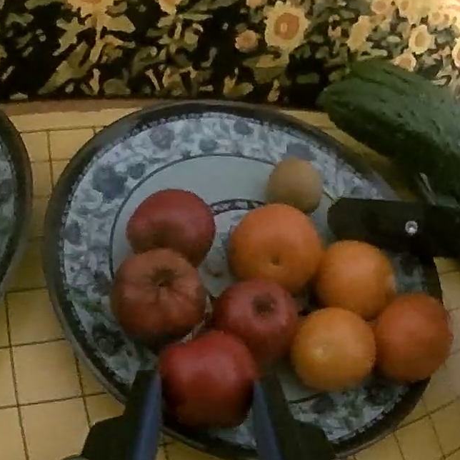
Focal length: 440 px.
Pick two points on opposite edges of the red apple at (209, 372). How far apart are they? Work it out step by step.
Actual size ≈ 3.0 cm
Opposite edges: (201, 332), (221, 428)
Size in the image = √((221 - 201)² + (428 - 332)²) = 98 px
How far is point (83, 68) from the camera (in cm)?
21.4
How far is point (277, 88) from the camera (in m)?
0.258
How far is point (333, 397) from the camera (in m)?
0.160
